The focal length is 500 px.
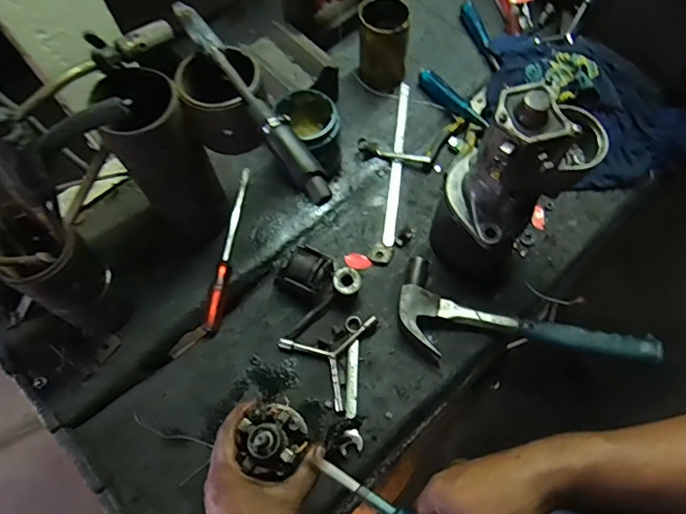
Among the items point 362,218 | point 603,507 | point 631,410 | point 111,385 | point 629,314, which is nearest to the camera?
point 603,507

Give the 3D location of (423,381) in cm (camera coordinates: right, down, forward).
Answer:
(10.2, 15.7, 62.3)

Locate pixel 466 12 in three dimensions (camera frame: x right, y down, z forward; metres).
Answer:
(0.214, -0.423, 0.849)

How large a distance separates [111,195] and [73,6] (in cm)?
25.3

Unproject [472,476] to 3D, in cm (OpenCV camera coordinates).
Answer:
(10.6, 18.0, 40.4)

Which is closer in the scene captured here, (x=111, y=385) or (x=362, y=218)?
(x=111, y=385)

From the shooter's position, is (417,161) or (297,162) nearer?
(297,162)

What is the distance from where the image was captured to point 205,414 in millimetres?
618

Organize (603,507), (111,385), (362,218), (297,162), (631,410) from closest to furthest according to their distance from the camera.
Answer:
(603,507) < (297,162) < (111,385) < (362,218) < (631,410)

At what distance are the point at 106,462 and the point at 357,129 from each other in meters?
0.559

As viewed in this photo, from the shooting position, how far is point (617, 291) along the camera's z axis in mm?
1843

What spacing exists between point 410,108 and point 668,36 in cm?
37.7

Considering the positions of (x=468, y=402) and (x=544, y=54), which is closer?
(x=544, y=54)

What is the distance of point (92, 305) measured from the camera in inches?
22.49

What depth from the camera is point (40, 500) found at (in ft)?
4.547

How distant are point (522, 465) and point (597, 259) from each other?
1607 mm

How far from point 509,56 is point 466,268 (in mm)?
338

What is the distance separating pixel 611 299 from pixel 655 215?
446 mm

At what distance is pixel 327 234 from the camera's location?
0.704 metres

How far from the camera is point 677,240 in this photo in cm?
159.1

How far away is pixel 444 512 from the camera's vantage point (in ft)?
1.353

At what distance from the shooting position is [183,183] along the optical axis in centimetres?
60.2

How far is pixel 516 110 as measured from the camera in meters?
0.450
